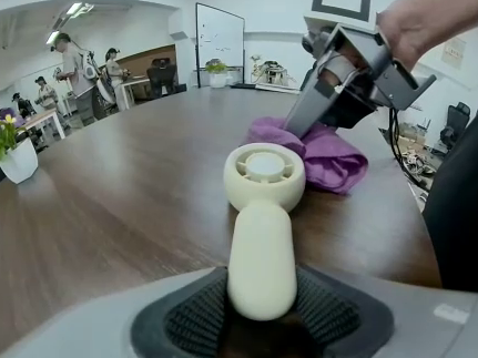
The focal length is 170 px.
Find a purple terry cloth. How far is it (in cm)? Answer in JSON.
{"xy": [324, 156], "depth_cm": 17.0}
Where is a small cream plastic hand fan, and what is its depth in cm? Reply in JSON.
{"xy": [264, 184], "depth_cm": 11.5}
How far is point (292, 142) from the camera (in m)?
0.17
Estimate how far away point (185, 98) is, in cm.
58.2
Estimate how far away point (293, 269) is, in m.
0.09
